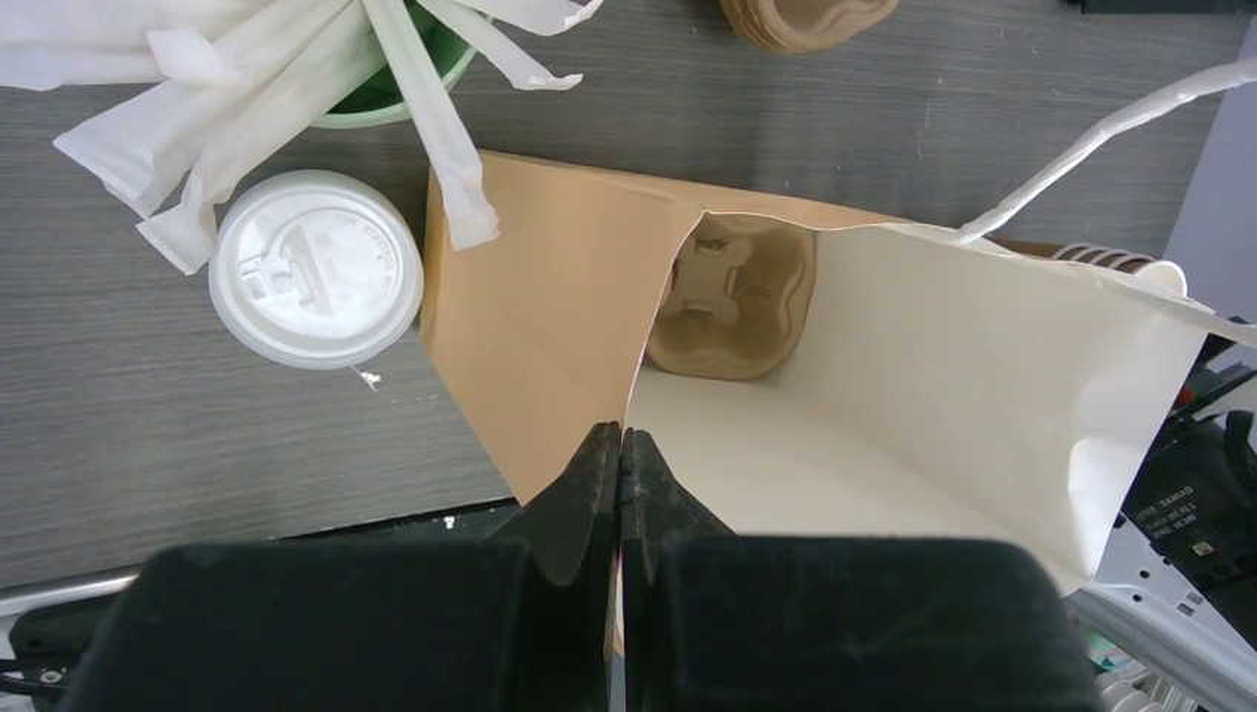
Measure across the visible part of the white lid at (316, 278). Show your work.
True size ≈ 9.5 cm
Edge pixels: (291, 366), (345, 177)
Size in pixels = √((345 - 291)² + (366 - 177)²) = 197 px
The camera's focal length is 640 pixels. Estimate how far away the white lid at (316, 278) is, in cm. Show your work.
Distance from the camera = focal length · true size / size in pixels = 640 · 9.5 / 197 = 30.9 cm
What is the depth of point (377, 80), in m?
0.21
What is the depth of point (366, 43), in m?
0.21
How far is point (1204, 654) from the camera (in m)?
0.44
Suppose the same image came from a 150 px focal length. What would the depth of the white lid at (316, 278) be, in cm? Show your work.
Distance from the camera = focal length · true size / size in pixels = 150 · 9.5 / 197 = 7.2 cm
